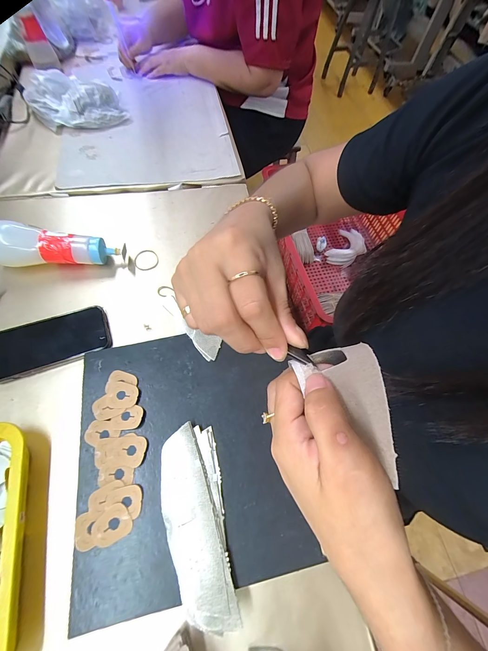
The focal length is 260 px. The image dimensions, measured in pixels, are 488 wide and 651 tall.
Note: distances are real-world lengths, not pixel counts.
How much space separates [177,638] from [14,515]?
0.214 metres

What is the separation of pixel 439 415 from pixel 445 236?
11.9cm

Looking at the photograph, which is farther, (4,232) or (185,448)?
(4,232)

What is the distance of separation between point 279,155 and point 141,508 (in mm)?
1083

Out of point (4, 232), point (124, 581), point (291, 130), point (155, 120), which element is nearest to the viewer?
point (124, 581)

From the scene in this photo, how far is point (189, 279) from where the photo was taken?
0.570 feet

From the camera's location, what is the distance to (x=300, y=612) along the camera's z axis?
0.959 feet

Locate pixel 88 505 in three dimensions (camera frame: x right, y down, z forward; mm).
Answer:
(-175, 203, 295)

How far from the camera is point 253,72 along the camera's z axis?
0.677 m

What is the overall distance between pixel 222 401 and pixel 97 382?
0.173m

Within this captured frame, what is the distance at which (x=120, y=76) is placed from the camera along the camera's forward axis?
72.6 centimetres

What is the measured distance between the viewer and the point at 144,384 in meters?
0.364

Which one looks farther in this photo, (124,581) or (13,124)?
(13,124)

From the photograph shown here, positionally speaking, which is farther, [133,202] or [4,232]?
[133,202]

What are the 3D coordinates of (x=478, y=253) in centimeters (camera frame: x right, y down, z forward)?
(14.5, -4.5, 16.3)

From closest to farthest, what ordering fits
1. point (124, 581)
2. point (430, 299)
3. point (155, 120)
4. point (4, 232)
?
point (430, 299) → point (124, 581) → point (4, 232) → point (155, 120)

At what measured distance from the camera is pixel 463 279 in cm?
17.2

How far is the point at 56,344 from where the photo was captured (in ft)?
1.275

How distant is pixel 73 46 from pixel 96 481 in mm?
1104

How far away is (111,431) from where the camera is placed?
33.1 centimetres

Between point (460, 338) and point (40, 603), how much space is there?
1.541 ft

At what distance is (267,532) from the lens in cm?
30.2

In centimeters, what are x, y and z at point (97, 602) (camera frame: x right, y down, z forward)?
(-14.9, 28.1, 26.6)
